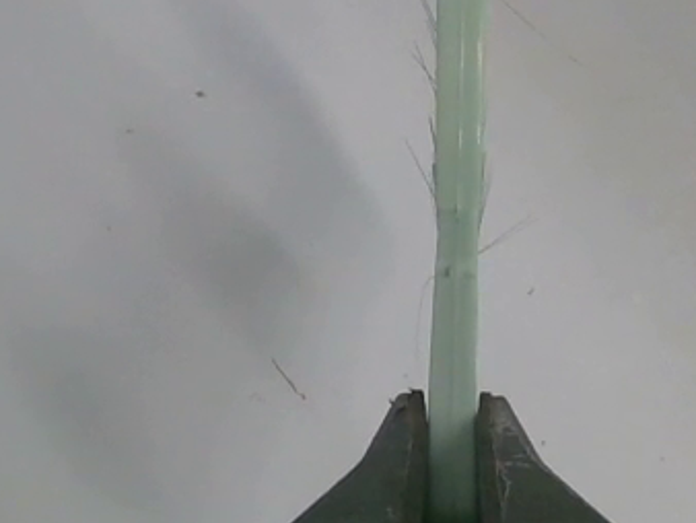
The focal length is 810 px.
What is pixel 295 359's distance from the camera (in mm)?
387

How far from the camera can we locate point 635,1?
374 mm

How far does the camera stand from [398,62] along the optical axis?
1.288 ft

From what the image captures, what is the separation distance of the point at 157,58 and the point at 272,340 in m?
0.151

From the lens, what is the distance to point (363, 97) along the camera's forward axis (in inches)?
15.52

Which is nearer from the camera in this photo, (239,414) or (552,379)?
(552,379)

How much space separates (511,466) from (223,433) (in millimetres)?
303

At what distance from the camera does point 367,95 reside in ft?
1.293

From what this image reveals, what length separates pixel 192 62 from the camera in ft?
1.352

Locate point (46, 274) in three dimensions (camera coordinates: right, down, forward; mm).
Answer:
(-145, 7, 415)

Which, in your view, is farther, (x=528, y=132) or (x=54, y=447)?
(x=54, y=447)

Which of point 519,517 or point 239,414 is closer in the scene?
point 519,517

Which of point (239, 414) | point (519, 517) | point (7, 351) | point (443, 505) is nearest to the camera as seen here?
point (519, 517)

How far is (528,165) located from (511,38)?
6.3 centimetres

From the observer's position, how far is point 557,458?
0.359 metres

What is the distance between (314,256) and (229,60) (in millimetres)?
106

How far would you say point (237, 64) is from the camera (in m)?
0.408

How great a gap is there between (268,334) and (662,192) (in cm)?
19.9

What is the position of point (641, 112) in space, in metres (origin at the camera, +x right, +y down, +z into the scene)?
(0.140, -0.071, 0.368)

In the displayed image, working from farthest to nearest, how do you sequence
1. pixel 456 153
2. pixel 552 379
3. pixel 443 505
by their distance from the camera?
pixel 552 379 > pixel 456 153 > pixel 443 505

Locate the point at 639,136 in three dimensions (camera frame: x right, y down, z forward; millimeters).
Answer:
(138, -59, 367)

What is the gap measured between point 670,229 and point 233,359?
21.7cm

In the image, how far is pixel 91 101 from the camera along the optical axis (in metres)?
0.420
